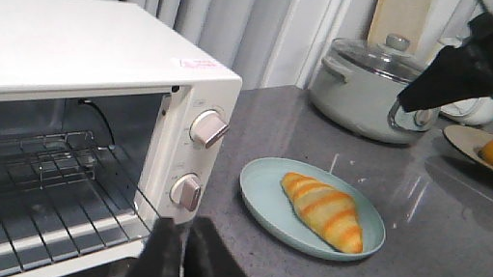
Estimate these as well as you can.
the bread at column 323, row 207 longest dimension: 13.3 centimeters
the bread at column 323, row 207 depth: 59.4 centimeters
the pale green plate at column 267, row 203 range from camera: 60.9 centimeters
